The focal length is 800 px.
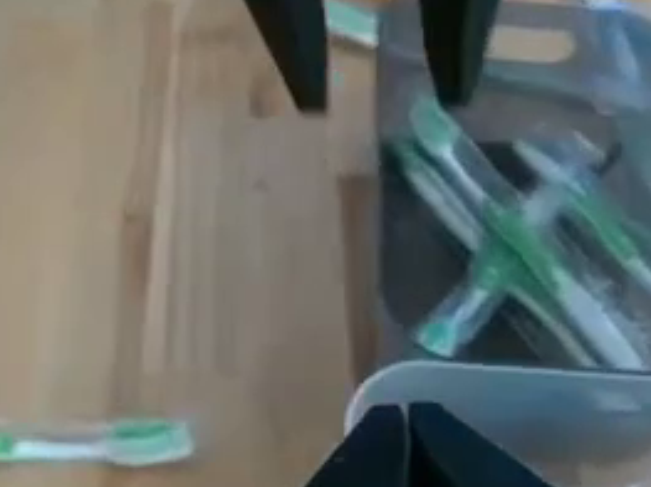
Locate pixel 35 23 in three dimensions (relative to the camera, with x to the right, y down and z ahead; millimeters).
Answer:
(-161, -122, 456)

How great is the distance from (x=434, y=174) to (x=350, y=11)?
0.15 metres

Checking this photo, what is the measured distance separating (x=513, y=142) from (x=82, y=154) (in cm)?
21.4

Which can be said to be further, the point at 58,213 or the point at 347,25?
the point at 347,25

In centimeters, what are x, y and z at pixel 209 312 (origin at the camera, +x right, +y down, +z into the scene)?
(-5.0, 3.0, 34.5)

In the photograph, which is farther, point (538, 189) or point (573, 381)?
point (538, 189)

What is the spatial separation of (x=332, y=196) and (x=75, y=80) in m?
0.15

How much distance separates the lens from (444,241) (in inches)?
14.62

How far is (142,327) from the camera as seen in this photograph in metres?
0.34

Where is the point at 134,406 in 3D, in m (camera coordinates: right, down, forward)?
(-0.075, 0.065, 0.314)

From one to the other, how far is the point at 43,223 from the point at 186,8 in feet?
0.57

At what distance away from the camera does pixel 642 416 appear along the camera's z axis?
25.6 centimetres

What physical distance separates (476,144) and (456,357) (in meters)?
0.13

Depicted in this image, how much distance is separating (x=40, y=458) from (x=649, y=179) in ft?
1.02

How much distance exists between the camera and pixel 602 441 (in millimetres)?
259

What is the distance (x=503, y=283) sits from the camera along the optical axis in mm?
342

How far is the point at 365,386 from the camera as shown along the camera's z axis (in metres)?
0.24

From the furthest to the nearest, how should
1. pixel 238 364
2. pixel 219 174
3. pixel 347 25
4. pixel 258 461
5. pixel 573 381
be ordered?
pixel 347 25 > pixel 219 174 > pixel 238 364 > pixel 258 461 > pixel 573 381

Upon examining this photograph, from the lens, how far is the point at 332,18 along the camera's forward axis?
0.48 meters

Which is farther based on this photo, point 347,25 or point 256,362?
point 347,25

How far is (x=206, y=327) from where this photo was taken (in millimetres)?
340

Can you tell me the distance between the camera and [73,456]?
0.30 meters

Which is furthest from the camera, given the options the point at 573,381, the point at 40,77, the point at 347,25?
the point at 347,25
